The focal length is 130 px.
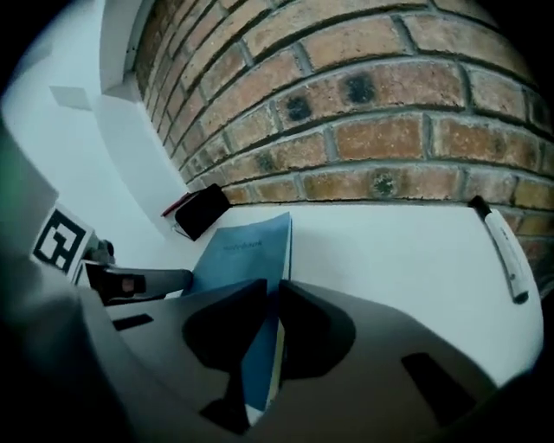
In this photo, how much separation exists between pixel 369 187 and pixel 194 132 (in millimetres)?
380

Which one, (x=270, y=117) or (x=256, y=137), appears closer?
(x=270, y=117)

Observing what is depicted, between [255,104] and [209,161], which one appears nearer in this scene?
[255,104]

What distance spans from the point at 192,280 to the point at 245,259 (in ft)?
0.279

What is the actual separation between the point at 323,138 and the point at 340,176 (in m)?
0.059

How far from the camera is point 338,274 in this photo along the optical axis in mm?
114

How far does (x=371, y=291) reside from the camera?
0.088m

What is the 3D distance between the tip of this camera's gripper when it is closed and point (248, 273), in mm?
41

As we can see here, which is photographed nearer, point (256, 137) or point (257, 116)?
point (257, 116)

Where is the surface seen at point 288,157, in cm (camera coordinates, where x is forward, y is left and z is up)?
(19.3, -2.0, 9.5)

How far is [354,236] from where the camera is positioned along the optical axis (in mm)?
140

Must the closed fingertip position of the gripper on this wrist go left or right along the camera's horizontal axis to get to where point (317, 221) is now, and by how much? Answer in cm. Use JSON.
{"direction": "right", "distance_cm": 6.7}

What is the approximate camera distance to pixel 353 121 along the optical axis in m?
0.119

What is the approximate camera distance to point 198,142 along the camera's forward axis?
10.62 inches

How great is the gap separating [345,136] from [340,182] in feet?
0.212

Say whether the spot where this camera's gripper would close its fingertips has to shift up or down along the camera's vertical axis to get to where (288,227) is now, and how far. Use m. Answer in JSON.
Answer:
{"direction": "up", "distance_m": 0.038}

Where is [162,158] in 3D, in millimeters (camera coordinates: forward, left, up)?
(384, 438, 226)

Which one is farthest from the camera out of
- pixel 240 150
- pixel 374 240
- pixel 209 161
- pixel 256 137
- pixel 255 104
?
pixel 209 161

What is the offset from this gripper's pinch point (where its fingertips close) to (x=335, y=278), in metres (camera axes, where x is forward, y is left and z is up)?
(0.006, -0.064, -0.005)

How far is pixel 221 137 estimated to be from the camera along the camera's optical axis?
229mm

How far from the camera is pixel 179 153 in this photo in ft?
1.125

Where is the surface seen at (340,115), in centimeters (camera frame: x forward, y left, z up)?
(12.2, -7.6, 12.0)

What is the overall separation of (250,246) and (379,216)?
0.175 m

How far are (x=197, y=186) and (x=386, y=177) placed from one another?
0.501 metres

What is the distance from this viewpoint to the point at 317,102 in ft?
0.407

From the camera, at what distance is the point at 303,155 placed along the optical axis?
180 mm

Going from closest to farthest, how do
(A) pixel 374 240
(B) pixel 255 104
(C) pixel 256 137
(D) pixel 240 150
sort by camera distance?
(A) pixel 374 240 < (B) pixel 255 104 < (C) pixel 256 137 < (D) pixel 240 150
